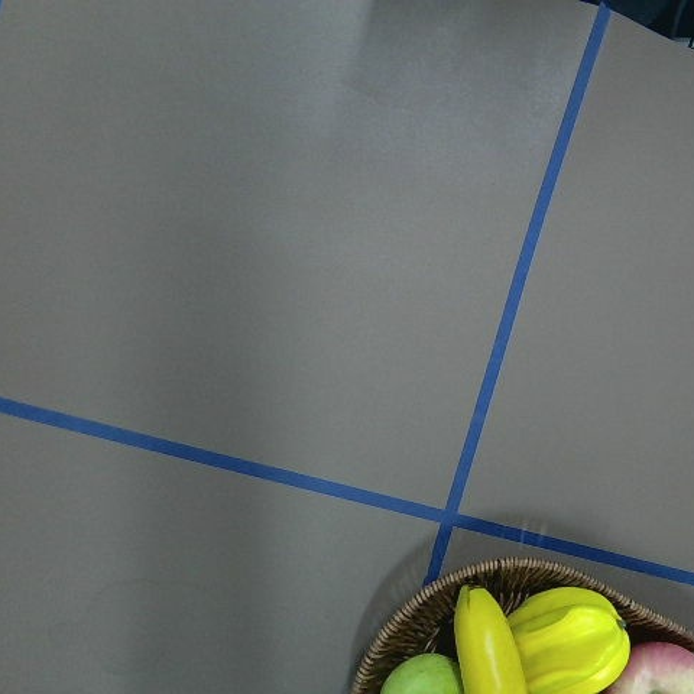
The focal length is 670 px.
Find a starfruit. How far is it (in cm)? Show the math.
Pixel: (570, 632)
Edges: (521, 656), (624, 627)
Size in pixels = √((624 - 521)² + (656 - 627)²) = 107 px
True size ≈ 7.1 cm
Depth = focal length × true size / size in pixels = 670 × 7.1 / 107 = 44.5 cm
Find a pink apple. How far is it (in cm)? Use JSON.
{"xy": [662, 668], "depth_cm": 46.1}
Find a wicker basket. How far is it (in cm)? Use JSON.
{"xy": [418, 628], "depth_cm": 47.9}
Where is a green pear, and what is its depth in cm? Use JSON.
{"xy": [428, 673], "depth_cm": 44.7}
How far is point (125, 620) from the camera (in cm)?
46.4
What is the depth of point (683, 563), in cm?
53.0
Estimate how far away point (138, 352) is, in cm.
46.1
